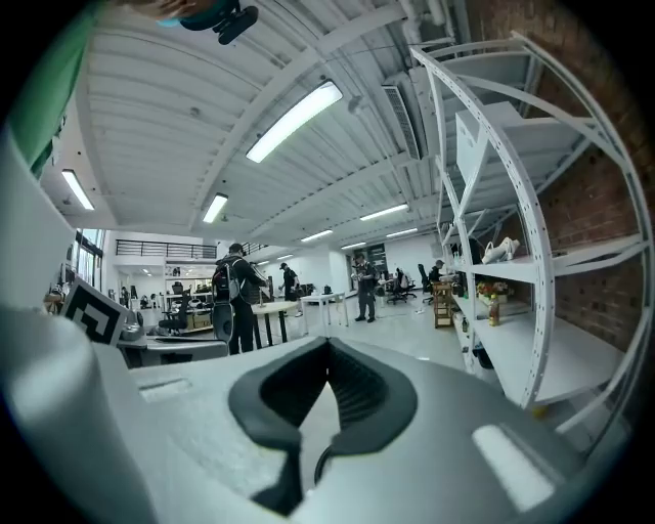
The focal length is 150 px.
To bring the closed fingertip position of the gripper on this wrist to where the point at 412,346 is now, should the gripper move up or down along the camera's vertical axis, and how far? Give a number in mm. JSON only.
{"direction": "down", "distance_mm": 1114}

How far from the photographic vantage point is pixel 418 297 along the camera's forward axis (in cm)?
502.1

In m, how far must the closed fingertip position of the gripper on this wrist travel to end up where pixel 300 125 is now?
1.713

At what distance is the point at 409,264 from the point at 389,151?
3557mm

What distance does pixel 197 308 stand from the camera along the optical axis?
2935mm

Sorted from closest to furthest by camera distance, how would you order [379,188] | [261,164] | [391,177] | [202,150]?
1. [202,150]
2. [261,164]
3. [391,177]
4. [379,188]

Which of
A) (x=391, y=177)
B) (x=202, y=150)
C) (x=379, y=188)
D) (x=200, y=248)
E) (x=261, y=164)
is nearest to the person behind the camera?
(x=202, y=150)

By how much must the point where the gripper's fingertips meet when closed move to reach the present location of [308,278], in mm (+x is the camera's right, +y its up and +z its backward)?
(-620, -475, -4642)

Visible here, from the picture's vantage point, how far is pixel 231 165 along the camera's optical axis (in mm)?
1870

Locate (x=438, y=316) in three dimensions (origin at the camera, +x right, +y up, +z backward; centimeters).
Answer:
(194.9, -97.3, -230.5)

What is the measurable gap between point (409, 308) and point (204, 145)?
5314 mm

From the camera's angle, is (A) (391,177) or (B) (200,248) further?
(B) (200,248)

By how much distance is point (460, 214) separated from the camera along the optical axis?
90.9 cm

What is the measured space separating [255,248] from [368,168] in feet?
14.065

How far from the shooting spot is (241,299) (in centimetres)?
157.0

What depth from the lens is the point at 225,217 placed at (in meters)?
2.867

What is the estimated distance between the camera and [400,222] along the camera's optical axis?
4455 millimetres

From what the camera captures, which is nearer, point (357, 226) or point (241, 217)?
point (241, 217)

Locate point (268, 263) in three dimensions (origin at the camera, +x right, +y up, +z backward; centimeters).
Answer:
(-213.3, -5.5, -525.5)

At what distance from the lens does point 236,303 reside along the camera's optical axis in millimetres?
1535

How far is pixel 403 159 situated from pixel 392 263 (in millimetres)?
3412

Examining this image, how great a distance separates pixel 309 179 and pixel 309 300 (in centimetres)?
228.2

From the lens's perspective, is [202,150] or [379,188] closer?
[202,150]

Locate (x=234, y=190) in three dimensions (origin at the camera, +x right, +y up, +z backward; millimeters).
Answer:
(-1777, 1351, -2500)

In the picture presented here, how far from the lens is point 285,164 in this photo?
2.139 metres

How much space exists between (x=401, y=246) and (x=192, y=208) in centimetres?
581.5

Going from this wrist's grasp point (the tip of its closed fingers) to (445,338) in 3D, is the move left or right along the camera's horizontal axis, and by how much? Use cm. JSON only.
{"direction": "right", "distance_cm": 168.8}
